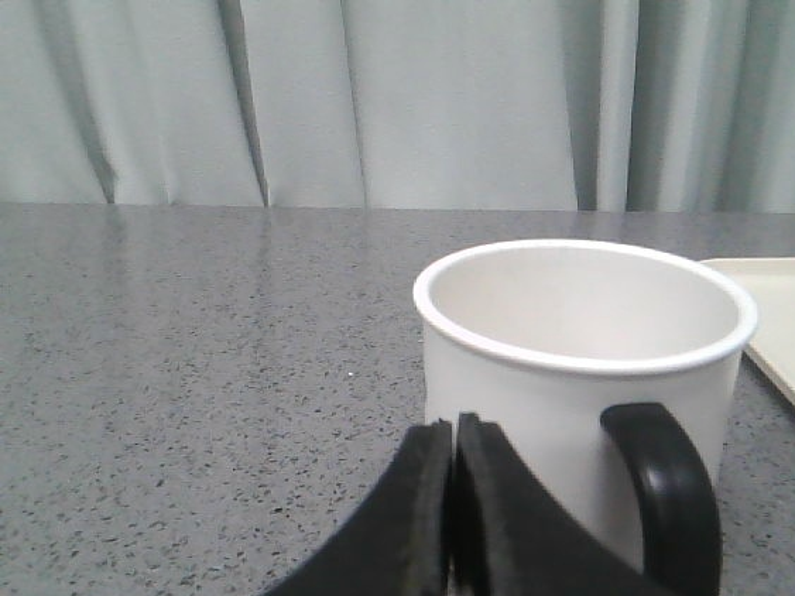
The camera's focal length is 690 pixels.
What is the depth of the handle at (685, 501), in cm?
13.8
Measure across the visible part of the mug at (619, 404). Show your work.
Real size: about 7.8 cm
Edge pixels: (425, 375), (726, 421)
Apparent size = sqrt((726 - 425)^2 + (421 - 375)^2) = 304 px
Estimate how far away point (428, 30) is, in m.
0.568
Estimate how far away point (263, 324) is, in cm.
38.0
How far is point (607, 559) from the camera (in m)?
0.075
